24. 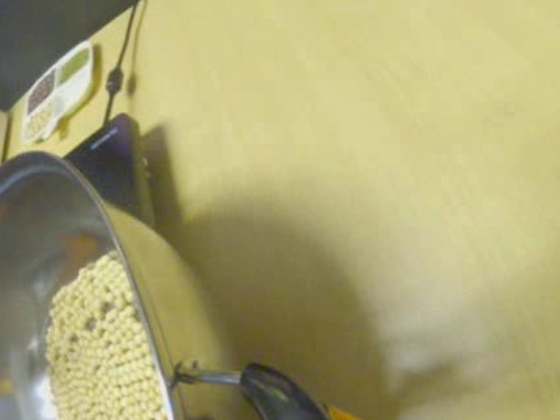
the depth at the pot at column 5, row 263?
About 253 millimeters.
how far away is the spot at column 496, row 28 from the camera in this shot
About 291 millimeters.
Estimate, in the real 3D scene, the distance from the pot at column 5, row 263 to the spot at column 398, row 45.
About 372 millimeters.
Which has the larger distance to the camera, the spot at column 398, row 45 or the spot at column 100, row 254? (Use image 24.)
The spot at column 398, row 45.
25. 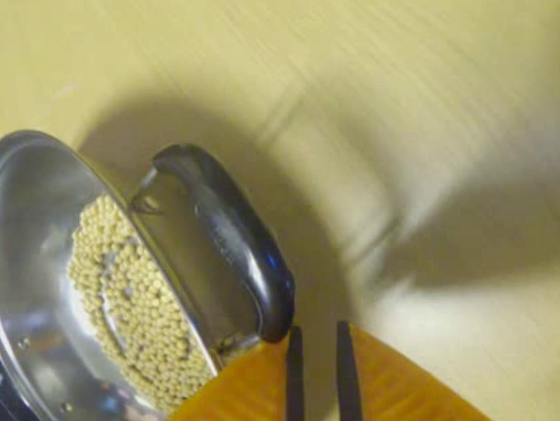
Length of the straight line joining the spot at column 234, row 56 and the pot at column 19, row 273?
About 238 millimeters.
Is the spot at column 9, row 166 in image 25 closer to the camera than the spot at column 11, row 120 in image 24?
Yep.
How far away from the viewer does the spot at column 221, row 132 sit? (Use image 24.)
About 386 millimeters.
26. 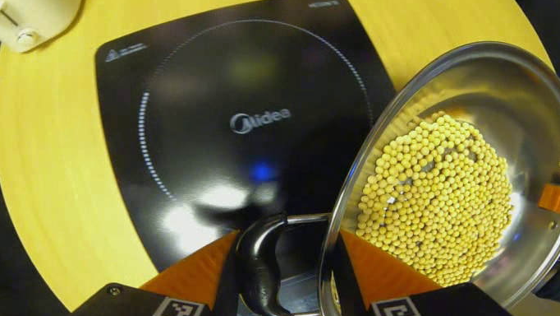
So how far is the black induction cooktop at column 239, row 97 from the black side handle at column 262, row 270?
About 142 millimeters.
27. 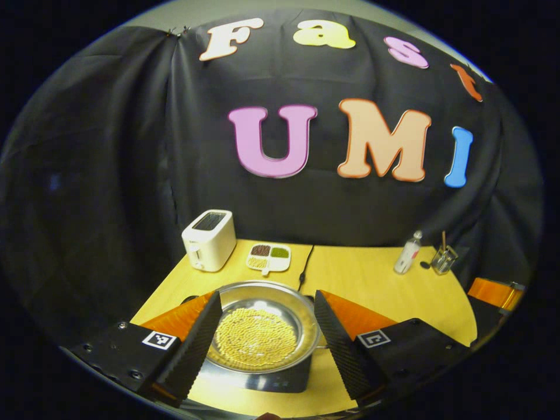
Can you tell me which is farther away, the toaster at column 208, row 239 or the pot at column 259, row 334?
The toaster.
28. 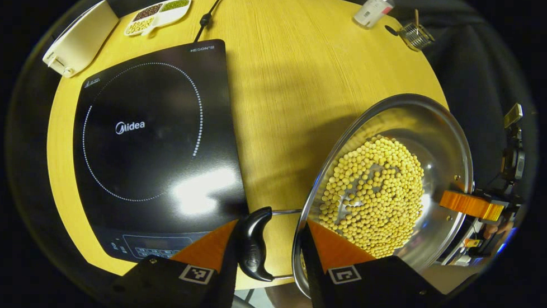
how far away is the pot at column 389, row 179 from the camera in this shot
About 190 millimeters.
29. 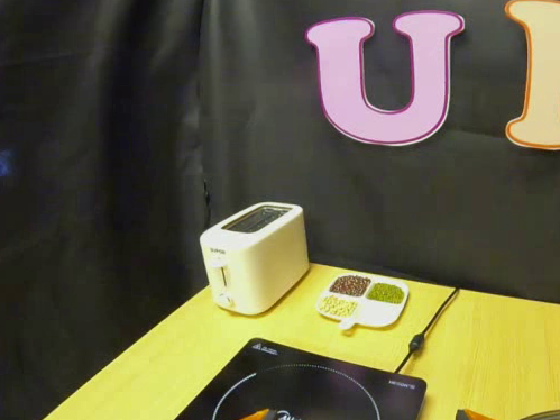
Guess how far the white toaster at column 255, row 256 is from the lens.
About 555 millimeters.
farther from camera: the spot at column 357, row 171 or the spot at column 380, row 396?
The spot at column 357, row 171.
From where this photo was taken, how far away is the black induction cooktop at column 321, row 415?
About 333 millimeters.
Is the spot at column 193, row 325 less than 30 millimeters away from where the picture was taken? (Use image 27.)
Nope.
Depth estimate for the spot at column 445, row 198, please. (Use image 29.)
About 588 millimeters.
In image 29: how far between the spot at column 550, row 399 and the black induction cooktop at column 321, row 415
About 313 millimeters.
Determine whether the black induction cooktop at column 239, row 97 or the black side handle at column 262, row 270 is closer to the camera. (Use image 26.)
The black side handle.
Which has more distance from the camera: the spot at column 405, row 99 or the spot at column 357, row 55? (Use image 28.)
The spot at column 357, row 55.
